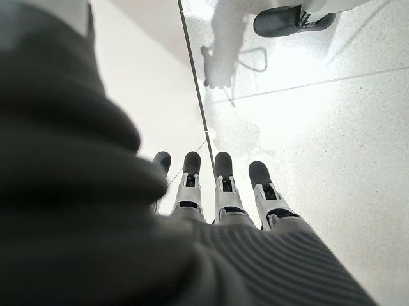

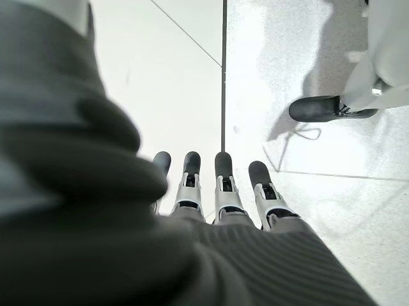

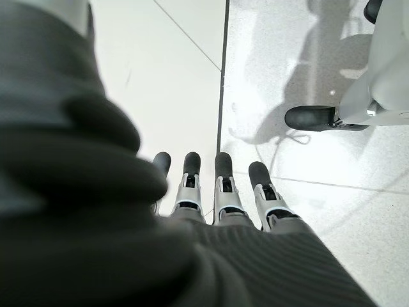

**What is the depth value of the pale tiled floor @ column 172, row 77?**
~34.5 centimetres

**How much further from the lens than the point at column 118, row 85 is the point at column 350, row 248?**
~23.1 centimetres

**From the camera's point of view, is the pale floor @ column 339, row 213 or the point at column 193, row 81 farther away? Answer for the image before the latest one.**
the pale floor @ column 339, row 213

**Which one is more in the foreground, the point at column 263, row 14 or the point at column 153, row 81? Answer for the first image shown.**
the point at column 153, row 81

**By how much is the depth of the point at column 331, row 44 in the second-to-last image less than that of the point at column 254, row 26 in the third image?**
8.5 centimetres

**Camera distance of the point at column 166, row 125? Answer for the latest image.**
~33.9 centimetres

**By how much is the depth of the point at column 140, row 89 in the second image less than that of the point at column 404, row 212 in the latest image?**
14.5 centimetres

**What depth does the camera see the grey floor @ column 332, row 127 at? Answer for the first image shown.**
~54.7 centimetres

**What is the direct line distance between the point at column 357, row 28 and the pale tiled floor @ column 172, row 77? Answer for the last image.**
~48.0 centimetres

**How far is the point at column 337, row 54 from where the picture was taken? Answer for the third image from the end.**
~48.0 centimetres

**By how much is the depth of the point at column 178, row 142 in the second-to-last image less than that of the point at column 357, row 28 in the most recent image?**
7.9 centimetres

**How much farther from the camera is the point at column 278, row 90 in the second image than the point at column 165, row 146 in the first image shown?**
15.4 centimetres

